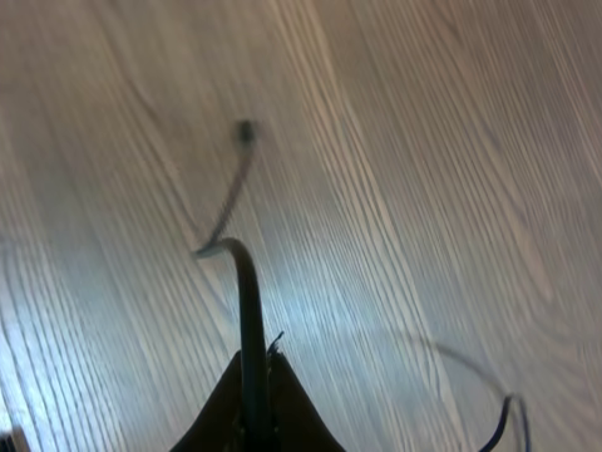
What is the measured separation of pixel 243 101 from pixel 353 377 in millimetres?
262

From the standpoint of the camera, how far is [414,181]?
1.248ft

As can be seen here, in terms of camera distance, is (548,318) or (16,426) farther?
(548,318)

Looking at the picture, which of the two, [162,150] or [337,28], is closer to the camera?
[162,150]

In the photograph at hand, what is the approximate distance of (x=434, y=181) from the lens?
15.11 inches

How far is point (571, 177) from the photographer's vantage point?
0.409 m

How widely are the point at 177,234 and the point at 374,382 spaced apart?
0.714 ft

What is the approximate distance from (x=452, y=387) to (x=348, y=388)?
97 millimetres

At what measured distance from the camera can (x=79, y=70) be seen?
33.0 centimetres

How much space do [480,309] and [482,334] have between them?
2.3cm

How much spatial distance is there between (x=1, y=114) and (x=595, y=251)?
1.805 ft

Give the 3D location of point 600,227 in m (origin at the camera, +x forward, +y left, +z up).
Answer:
(0.413, -0.284, -0.002)

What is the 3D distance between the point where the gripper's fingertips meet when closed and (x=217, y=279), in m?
0.260

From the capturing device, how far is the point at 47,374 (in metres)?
0.320

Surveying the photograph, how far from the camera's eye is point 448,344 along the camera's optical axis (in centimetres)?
38.3

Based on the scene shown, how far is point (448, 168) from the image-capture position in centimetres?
38.7

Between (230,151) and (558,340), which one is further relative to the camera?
(558,340)

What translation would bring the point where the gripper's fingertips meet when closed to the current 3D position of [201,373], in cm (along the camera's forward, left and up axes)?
(24.8, 7.6, -9.3)

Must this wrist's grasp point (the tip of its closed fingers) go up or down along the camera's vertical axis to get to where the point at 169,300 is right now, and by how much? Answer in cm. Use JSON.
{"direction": "down", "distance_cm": 3.0}

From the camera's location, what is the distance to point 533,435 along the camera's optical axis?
15.59 inches

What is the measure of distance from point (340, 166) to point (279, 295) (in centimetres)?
12.6

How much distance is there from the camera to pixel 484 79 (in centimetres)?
39.5

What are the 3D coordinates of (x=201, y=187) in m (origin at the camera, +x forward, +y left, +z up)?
(0.346, 0.086, 0.033)

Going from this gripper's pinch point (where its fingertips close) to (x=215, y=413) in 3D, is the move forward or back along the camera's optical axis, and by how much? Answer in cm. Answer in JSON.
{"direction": "back", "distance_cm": 3.1}

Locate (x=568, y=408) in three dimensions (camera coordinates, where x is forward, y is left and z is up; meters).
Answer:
(0.403, -0.250, -0.171)
